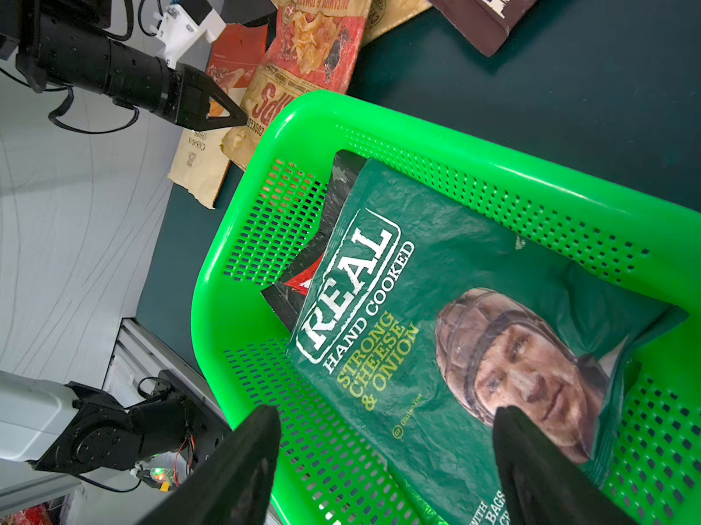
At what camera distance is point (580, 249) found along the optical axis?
0.528 feet

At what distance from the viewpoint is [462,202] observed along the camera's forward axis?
219 millimetres

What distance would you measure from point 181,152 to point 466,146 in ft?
2.037

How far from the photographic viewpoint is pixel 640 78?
7.87 inches

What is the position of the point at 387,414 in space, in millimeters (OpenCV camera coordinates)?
(29, 108, 224)

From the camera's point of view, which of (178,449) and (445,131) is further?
(178,449)

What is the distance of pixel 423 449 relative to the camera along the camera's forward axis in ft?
0.685

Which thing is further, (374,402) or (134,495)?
(134,495)

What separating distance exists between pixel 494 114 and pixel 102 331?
0.766m

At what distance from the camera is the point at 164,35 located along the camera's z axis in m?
0.346

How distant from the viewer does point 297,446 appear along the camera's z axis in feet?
0.779

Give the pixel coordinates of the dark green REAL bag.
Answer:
[405, 318]

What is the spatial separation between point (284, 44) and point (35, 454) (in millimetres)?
531

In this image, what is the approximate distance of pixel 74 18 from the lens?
0.313 m

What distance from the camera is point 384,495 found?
0.225 meters

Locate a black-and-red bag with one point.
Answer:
[301,281]

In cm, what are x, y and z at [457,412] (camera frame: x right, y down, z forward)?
(7.2, 9.4, 19.3)

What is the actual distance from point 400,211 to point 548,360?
0.146 m

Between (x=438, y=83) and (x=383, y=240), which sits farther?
(x=438, y=83)
